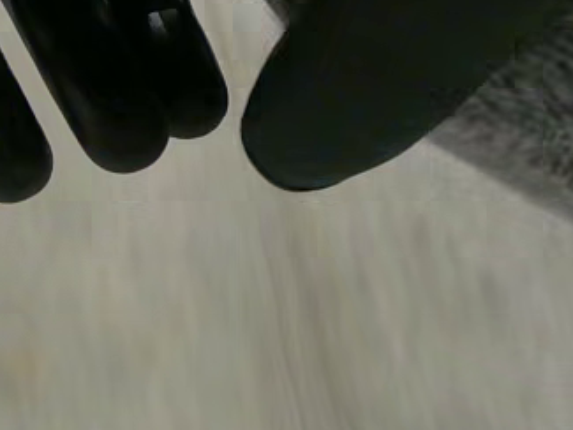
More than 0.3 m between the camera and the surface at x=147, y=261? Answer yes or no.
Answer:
Yes.
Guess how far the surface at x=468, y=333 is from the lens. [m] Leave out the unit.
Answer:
0.700
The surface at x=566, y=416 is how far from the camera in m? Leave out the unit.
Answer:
0.700
